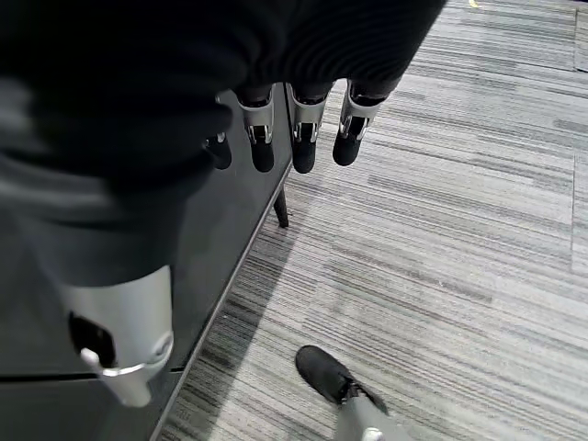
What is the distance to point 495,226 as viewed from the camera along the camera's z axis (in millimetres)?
635

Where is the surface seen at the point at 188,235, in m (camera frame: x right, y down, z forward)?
(-0.088, 0.001, 0.277)

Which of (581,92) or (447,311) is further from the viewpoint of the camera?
(581,92)

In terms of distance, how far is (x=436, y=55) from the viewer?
86.8 centimetres

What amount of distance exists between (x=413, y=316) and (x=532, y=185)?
422 mm

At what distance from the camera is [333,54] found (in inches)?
2.91

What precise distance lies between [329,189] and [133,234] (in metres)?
0.703

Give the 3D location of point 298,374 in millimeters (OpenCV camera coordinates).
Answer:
(34, 277, 575)

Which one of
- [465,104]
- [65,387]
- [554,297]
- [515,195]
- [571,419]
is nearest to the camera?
[65,387]

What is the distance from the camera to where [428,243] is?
641mm

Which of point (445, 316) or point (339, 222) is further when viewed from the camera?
point (339, 222)

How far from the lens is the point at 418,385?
537mm

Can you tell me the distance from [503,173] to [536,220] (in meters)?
0.132

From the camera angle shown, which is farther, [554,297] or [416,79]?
[416,79]

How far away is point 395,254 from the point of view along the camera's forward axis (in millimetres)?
642

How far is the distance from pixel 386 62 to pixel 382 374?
590mm

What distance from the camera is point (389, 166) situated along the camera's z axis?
0.737 metres

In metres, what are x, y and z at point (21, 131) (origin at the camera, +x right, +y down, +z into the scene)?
(-0.039, -0.016, 0.044)

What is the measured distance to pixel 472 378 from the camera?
0.528 m

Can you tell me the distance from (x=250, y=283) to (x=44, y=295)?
507 mm

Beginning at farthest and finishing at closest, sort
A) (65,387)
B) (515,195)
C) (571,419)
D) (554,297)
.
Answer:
1. (515,195)
2. (554,297)
3. (571,419)
4. (65,387)

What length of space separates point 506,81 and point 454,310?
0.669m

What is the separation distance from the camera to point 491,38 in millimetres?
866
